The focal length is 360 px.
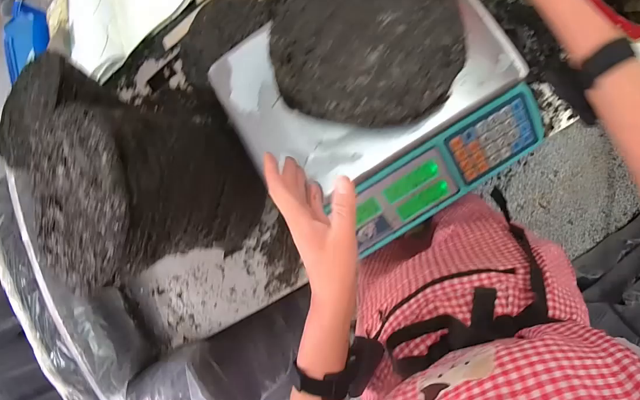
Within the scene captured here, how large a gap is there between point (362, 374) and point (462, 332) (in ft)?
0.408

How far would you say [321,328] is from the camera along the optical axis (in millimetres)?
314

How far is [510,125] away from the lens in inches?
15.33

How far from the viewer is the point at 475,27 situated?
35.8cm

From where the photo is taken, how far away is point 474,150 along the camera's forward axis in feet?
1.327

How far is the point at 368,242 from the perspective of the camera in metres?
0.465

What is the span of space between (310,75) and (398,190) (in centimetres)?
17.9

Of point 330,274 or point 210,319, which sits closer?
point 330,274

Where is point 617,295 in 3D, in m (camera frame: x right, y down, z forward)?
(0.856, 0.288, 0.766)

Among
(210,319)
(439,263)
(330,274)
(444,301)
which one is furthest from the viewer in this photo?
(210,319)

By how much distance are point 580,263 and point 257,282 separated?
1.161 m

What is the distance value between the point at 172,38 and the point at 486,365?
0.818m

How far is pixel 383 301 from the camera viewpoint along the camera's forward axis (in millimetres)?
461

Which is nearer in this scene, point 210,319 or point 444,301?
point 444,301

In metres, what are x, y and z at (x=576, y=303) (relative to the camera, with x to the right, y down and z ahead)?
(0.290, 0.122, 0.326)

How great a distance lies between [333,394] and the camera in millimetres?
315

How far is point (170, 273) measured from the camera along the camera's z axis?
0.745 metres

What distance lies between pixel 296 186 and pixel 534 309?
27.9 cm

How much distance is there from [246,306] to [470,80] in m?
0.581

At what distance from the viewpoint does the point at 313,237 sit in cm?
31.5

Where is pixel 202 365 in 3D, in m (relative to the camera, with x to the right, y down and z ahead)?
(-0.259, 0.337, 0.671)

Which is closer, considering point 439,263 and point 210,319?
point 439,263

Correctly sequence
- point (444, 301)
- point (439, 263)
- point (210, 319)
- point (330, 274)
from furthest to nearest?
1. point (210, 319)
2. point (439, 263)
3. point (444, 301)
4. point (330, 274)
